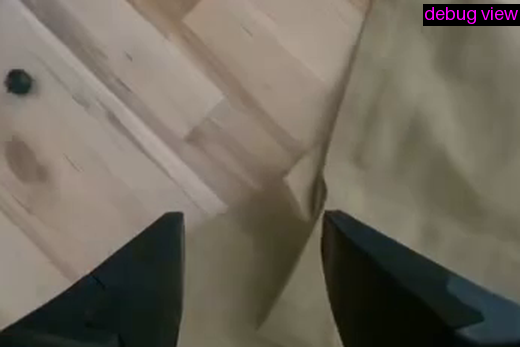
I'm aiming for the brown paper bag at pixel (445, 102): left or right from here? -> Right
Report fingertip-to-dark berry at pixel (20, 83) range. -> About 0.219 meters
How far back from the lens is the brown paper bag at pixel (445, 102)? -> About 0.266 meters
